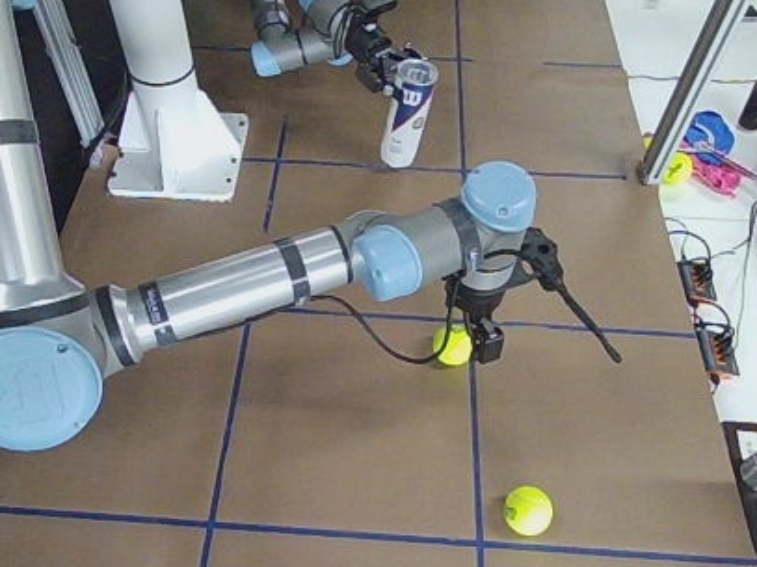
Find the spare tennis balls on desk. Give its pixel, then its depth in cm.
(677, 171), 155.1 cm
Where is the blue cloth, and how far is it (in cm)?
(709, 134), 167.2 cm
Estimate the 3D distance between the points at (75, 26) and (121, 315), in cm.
78.6
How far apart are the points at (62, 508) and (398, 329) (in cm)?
61.9
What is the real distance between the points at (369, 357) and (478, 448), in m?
0.24
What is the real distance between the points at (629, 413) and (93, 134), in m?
1.16
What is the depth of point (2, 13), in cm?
56.3
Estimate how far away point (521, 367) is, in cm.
118.5
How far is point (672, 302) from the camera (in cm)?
126.3
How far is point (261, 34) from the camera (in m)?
1.47
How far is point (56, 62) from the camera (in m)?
1.29
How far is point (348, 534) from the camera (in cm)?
101.4
